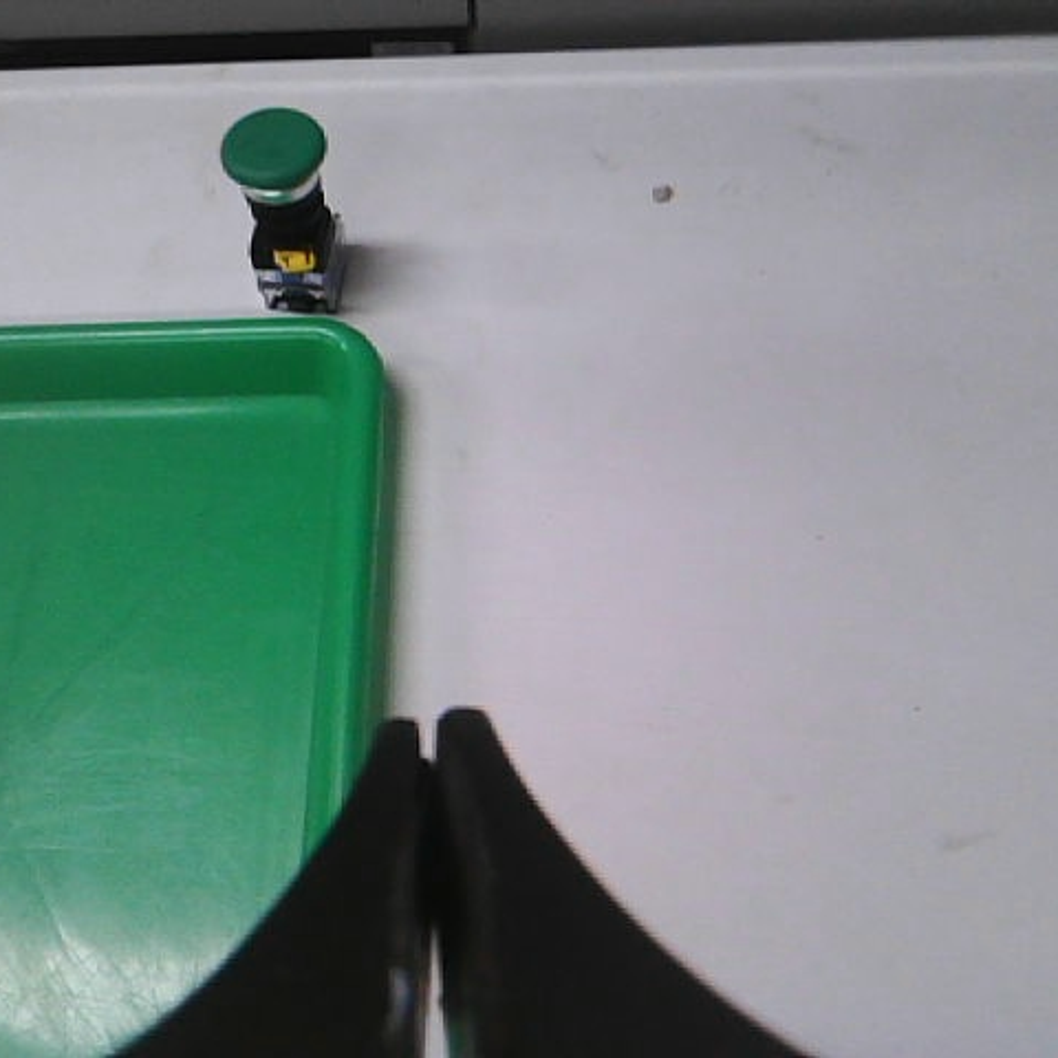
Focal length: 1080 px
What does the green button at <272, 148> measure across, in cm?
3.7 centimetres wide.

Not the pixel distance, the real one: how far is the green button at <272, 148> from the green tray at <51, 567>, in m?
~0.174 metres

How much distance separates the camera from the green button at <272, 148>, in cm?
Maybe 39.2 centimetres.

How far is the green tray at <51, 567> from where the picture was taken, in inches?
Its depth is about 15.8 inches.

